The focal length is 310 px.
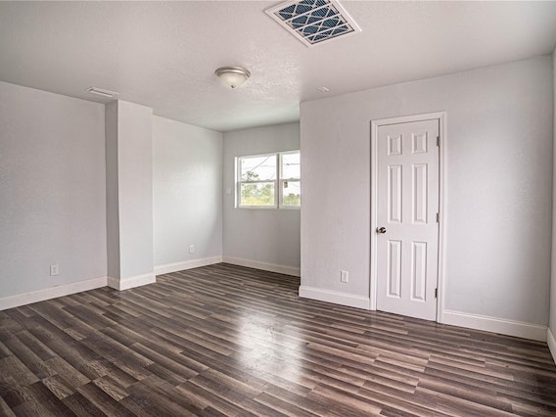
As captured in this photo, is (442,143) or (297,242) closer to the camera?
(442,143)

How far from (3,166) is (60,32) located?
2.10 metres

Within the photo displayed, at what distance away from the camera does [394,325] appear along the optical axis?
10.3ft

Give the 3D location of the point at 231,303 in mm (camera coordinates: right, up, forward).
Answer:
(-572, -1193, 3867)

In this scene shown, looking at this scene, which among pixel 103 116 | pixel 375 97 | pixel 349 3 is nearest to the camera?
pixel 349 3

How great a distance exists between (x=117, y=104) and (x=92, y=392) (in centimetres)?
363

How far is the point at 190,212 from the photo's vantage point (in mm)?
5820

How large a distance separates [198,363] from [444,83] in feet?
11.6

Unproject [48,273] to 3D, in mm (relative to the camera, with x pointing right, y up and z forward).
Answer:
(-2952, -841, 4105)

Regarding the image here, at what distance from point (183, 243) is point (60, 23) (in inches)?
154

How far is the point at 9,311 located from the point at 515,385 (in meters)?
5.00

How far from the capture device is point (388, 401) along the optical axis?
1940 millimetres

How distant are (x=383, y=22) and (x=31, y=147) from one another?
13.8 feet

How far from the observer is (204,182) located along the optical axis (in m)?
6.05

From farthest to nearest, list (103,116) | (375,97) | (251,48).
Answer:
(103,116) > (375,97) > (251,48)

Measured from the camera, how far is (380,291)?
11.7ft

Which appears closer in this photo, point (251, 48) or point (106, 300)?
point (251, 48)

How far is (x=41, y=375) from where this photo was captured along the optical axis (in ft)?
7.76

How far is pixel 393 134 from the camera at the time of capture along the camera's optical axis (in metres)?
3.42

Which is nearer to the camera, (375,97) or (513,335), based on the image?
(513,335)

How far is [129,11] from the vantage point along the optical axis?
220cm

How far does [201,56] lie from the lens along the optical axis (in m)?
2.86

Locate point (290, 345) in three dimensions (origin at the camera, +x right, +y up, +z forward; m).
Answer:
(0.12, -1.22, 2.75)
